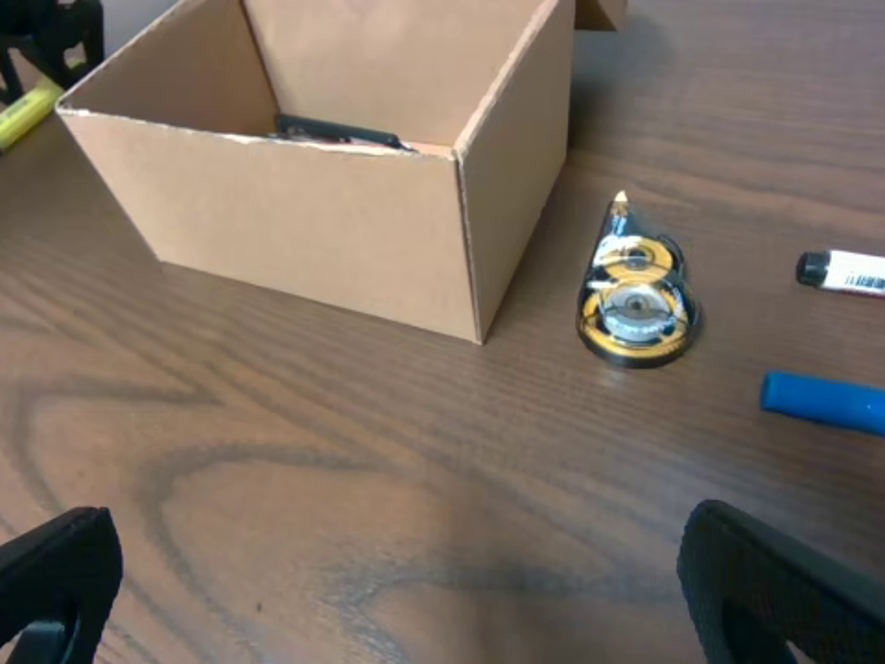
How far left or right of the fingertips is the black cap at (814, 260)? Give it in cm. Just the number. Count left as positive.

-17.1

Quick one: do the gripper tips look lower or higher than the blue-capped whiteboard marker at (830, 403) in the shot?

lower

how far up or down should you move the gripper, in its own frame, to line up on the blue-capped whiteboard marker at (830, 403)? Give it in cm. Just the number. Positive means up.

-3.7

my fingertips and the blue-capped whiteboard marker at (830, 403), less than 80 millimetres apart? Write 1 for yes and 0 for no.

0

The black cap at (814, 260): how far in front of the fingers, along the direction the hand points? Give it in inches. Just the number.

6.4

